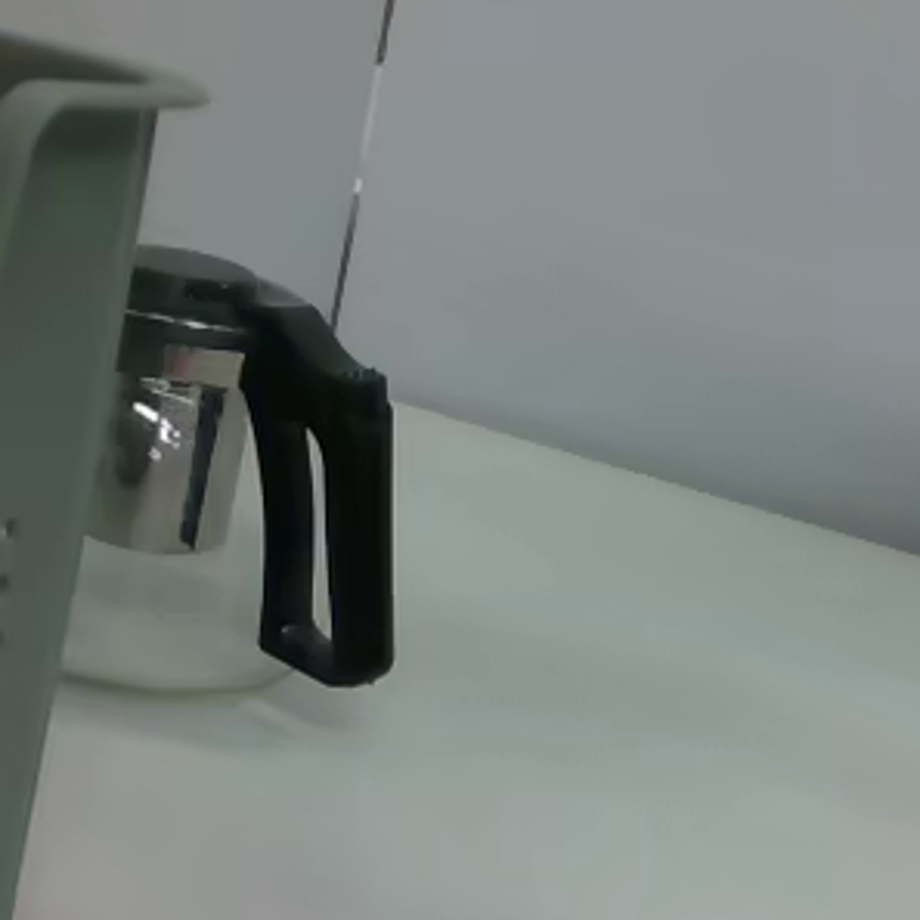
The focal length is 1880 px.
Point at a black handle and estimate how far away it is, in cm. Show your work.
Position in the image: (305, 388)
Opposite edges: (310, 308), (337, 684)
Span in the image = sqrt((337 - 310)^2 + (684 - 308)^2) = 377 px
True span ≈ 10.8 cm
Depth = focal length * true span / span in the image = 1880 * 10.8 / 377 = 53.9 cm
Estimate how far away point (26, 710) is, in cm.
33.9
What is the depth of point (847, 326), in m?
0.90
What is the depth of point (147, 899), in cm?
45.1
